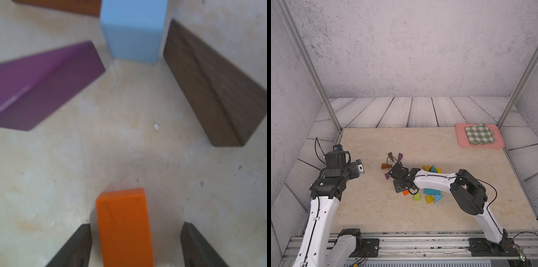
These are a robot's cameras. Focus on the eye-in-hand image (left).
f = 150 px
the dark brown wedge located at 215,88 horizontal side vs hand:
right
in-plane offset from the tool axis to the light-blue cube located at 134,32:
3 millimeters left and 100 millimeters up
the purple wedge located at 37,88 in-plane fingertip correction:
51 millimeters left and 77 millimeters up
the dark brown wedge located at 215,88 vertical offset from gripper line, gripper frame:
78 millimeters up
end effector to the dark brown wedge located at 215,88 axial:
9 millimeters
